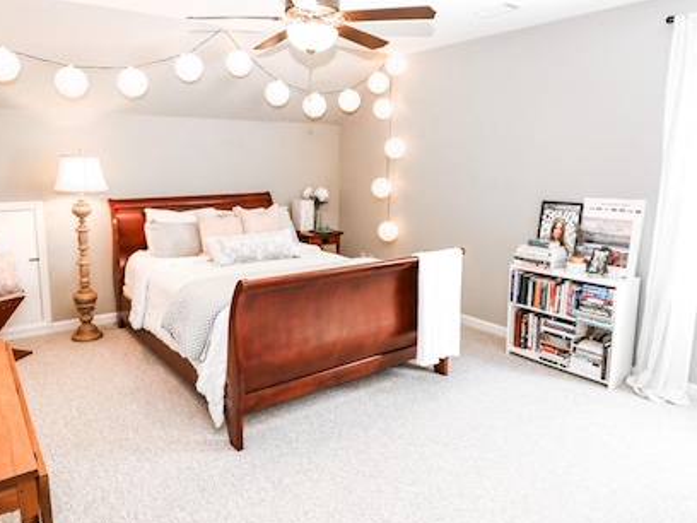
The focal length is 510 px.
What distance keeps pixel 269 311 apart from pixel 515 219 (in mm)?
2486

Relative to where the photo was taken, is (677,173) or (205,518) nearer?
(205,518)

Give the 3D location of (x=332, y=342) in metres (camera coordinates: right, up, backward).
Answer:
(-0.11, -0.49, -3.16)

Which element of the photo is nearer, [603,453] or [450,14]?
[603,453]

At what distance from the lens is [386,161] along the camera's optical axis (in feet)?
17.7

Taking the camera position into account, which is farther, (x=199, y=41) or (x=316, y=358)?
(x=199, y=41)

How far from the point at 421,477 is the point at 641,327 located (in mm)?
2088

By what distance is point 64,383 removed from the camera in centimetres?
342

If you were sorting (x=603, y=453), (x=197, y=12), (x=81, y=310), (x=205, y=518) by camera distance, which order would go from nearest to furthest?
(x=205, y=518) < (x=603, y=453) < (x=197, y=12) < (x=81, y=310)

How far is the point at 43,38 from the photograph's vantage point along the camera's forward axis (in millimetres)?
3314

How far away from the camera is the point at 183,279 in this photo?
353 centimetres

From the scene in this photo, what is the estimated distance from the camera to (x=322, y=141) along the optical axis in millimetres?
5877

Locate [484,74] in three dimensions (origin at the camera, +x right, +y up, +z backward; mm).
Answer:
(1162, 1623, -4342)

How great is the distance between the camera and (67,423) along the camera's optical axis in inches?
116

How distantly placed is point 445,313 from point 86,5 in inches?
125

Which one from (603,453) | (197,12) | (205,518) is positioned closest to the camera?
(205,518)

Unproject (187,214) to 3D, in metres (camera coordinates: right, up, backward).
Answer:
(-1.48, 0.43, -4.50)

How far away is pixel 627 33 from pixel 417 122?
6.32ft

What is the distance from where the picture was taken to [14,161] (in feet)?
13.1

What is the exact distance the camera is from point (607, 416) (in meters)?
3.30

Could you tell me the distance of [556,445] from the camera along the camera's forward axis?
2932 mm

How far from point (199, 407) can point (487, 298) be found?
270 cm

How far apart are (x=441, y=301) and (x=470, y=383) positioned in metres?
0.63
